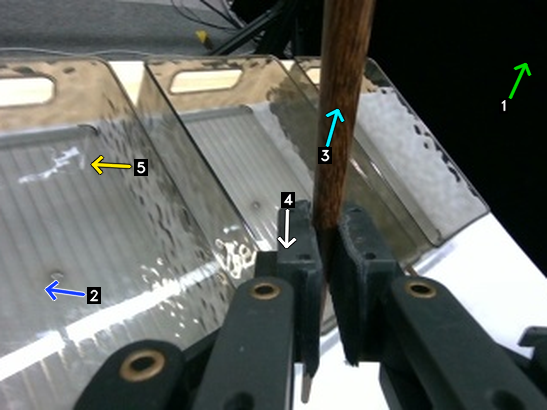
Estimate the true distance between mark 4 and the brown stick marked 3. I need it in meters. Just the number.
0.033
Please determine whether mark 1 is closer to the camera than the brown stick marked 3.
no
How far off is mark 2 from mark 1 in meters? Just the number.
1.244
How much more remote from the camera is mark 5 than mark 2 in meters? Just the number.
0.068
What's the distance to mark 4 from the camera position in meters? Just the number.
0.086
